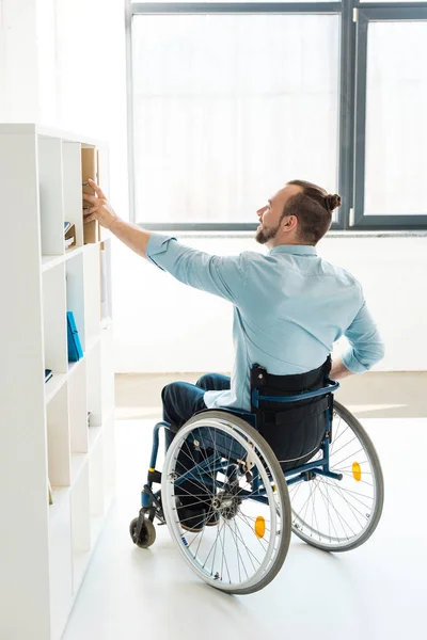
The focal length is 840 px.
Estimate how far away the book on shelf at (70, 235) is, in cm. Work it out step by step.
Endpoints: (67, 221), (68, 248)
Physical size ≈ 7.8 cm
Size in pixels = sqrt((68 - 67)^2 + (248 - 221)^2) = 27 px
Distance = focal length * physical size / size in pixels = 840 * 7.8 / 27 = 242.7 cm
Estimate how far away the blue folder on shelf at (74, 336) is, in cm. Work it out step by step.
Endpoints: (71, 311), (74, 362)
Physical size ≈ 14.8 cm
Size in pixels = sqrt((74 - 71)^2 + (362 - 311)^2) = 51 px
Distance = focal length * physical size / size in pixels = 840 * 14.8 / 51 = 243.8 cm
